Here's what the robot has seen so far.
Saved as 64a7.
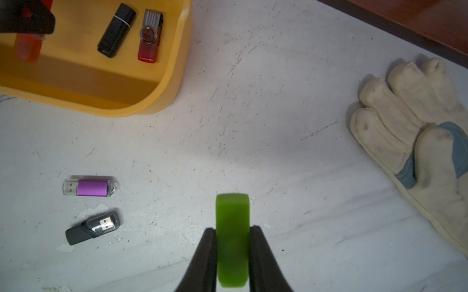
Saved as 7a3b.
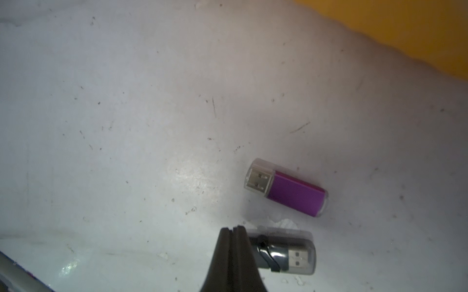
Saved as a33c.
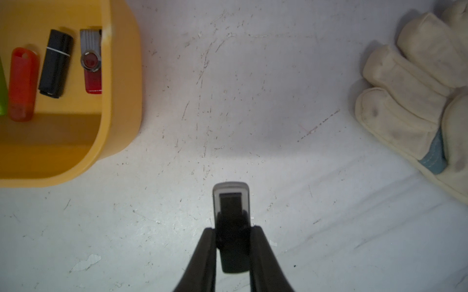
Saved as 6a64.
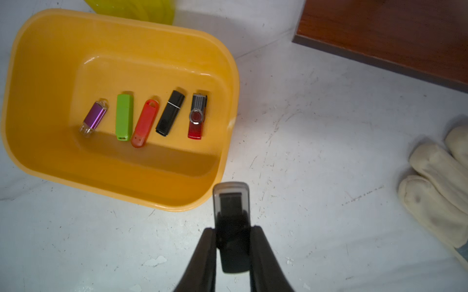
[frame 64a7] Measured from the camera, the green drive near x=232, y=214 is 8 cm away.
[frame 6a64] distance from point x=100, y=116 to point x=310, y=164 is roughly 29 cm
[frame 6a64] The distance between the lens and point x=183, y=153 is 22 cm.
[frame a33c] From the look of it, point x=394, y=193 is 18 cm from the camera.
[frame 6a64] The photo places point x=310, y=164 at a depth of 21 cm.
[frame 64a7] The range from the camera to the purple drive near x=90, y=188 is 18 cm.
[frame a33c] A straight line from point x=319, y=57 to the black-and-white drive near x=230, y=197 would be 17 cm long.
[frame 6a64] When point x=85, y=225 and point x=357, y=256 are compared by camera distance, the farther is point x=85, y=225.
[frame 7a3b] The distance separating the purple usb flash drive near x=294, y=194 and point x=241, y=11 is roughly 11 cm.
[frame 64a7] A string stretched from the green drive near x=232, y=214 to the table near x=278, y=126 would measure 15 cm.
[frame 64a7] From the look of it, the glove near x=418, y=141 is 21 cm from the camera.
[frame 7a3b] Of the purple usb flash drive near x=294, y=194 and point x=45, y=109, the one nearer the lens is the purple usb flash drive near x=294, y=194.
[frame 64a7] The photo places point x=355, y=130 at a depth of 20 cm.
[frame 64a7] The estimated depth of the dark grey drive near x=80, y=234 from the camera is 18 cm.
